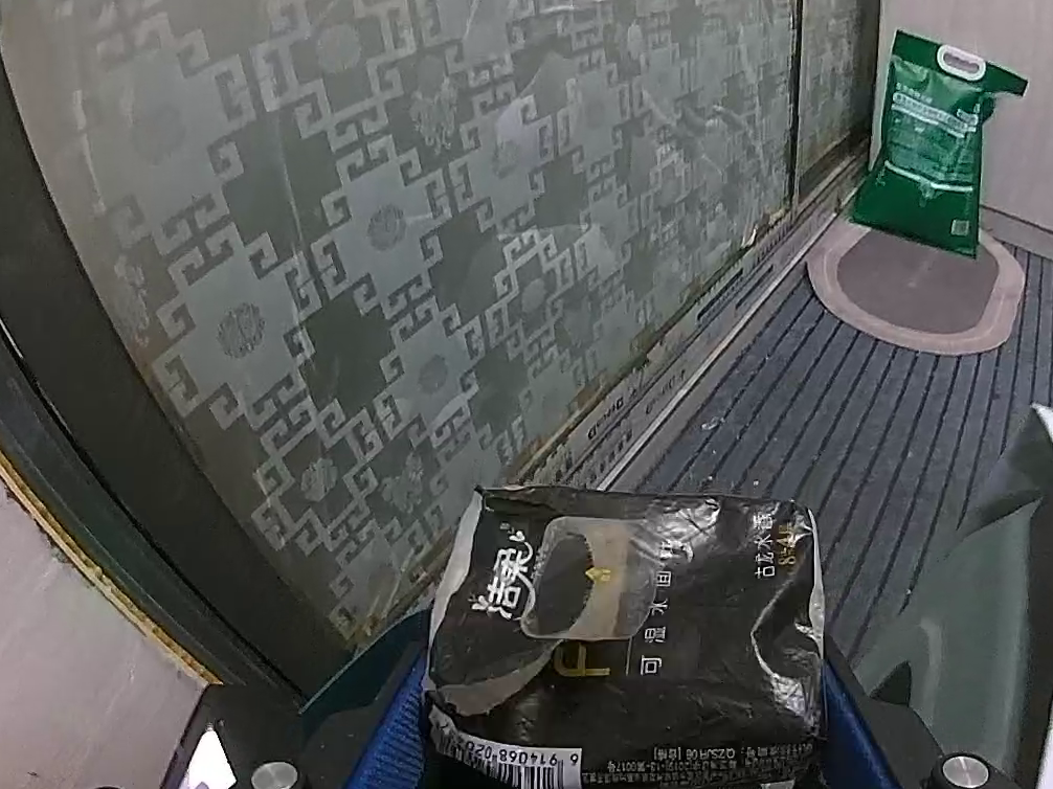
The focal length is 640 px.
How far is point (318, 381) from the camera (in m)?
0.35
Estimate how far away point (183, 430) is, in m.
0.28
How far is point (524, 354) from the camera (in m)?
0.52
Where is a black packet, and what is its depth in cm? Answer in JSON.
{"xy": [631, 652], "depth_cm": 10.2}
